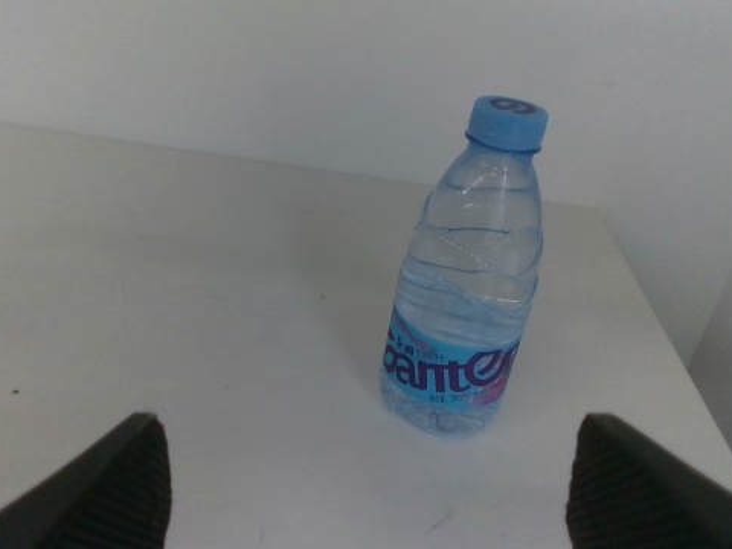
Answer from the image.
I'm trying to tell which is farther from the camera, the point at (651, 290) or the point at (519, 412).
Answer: point at (651, 290)
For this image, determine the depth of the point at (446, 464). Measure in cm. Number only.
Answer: 33.5
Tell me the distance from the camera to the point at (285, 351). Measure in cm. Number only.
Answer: 39.3
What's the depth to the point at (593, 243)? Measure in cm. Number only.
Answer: 59.9
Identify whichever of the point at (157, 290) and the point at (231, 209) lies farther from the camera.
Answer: point at (231, 209)
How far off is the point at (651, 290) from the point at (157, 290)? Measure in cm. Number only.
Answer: 48.2
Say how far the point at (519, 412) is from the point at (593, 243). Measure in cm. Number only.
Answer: 26.6
